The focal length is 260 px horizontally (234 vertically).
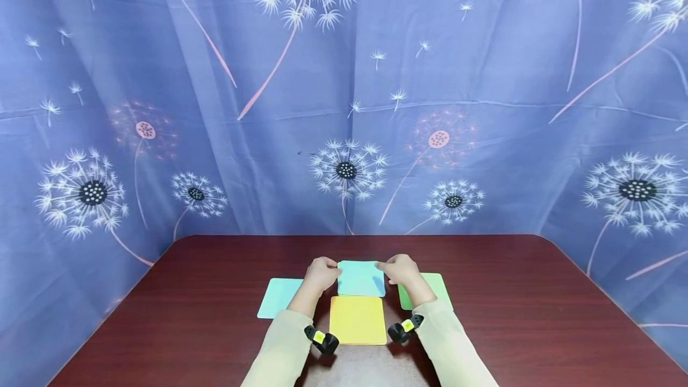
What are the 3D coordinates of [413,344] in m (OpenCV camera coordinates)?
(0.125, 0.286, 0.436)

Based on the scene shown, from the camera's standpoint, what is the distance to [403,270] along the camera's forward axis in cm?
47.1

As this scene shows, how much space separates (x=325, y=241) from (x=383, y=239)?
159 millimetres

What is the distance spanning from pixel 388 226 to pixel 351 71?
1.371 feet

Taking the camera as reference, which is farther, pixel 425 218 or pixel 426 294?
pixel 425 218

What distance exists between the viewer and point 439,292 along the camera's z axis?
1.712ft

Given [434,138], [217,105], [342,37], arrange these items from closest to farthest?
[342,37]
[217,105]
[434,138]

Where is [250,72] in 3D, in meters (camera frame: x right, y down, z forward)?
(-0.159, -0.237, 0.452)

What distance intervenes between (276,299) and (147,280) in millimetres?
304

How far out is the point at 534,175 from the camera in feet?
1.925

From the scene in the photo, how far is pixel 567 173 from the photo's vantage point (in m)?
0.584

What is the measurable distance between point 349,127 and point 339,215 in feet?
0.846

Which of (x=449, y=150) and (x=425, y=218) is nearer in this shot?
(x=449, y=150)

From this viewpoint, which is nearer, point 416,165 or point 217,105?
point 217,105

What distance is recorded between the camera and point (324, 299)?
1.708ft

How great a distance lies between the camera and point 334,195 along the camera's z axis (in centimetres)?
62.1

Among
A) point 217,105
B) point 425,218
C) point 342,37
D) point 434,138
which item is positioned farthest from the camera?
point 425,218

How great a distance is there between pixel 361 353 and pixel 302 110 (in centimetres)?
49.3

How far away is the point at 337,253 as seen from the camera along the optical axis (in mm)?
643

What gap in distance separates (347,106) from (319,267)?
340 millimetres

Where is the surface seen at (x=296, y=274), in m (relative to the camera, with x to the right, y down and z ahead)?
(-0.101, 0.206, 0.586)

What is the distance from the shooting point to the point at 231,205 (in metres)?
0.630

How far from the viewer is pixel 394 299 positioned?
52.1 cm
